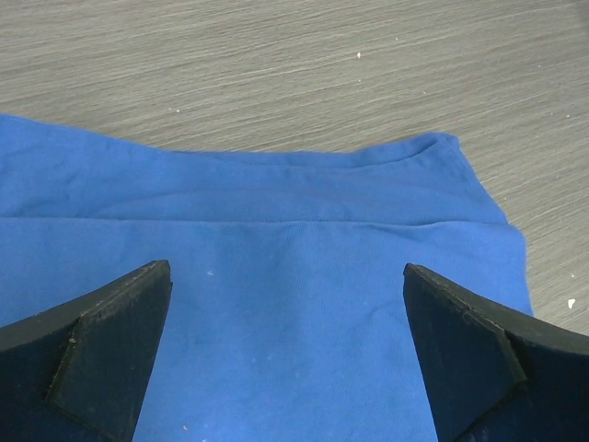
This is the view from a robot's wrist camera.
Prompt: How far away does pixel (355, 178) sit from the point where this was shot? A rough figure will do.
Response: Approx. 31 centimeters

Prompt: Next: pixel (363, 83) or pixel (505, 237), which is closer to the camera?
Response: Pixel (505, 237)

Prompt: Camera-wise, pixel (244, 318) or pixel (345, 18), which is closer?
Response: Pixel (244, 318)

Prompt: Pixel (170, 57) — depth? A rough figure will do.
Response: Approx. 35 centimeters

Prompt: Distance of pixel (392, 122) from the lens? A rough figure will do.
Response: Approx. 38 centimeters

